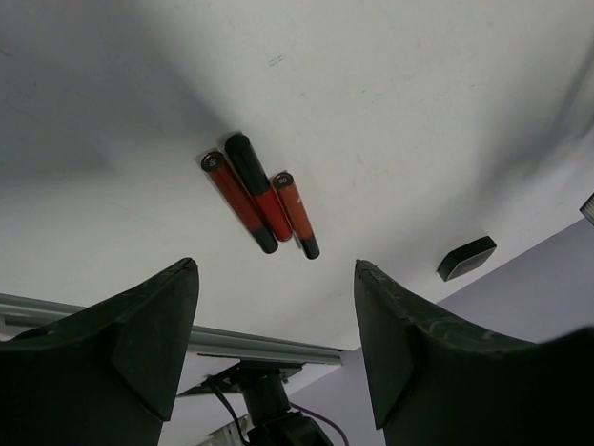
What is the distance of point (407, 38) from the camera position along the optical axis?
0.607 feet

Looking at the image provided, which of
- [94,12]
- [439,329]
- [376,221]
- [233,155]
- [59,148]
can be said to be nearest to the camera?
[439,329]

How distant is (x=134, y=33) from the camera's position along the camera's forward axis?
0.435 ft

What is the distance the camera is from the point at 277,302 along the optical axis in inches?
15.27

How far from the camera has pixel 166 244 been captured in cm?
23.7

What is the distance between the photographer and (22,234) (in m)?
0.18

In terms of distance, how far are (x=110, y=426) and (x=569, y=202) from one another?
0.63 metres

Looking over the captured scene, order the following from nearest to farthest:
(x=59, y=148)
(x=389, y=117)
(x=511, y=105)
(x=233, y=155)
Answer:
(x=59, y=148) → (x=233, y=155) → (x=389, y=117) → (x=511, y=105)

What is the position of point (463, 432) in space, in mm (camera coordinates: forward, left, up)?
(61, -27, -34)

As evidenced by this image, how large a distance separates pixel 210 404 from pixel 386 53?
0.62 metres

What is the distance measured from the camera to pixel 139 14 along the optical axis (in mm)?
129

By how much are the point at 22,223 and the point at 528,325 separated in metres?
0.77

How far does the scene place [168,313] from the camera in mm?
112

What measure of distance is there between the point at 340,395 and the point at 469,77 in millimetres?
719

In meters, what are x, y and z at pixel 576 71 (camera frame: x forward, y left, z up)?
(0.269, -0.199, 0.108)

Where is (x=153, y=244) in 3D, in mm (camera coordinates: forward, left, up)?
(230, 90, -13)

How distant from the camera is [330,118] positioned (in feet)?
0.68

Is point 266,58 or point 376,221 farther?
point 376,221

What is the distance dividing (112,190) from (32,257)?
0.06 m

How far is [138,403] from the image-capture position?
9.0 cm

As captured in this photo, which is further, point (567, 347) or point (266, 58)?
point (266, 58)

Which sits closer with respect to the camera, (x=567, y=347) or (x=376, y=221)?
(x=567, y=347)

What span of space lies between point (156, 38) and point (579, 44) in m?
0.26
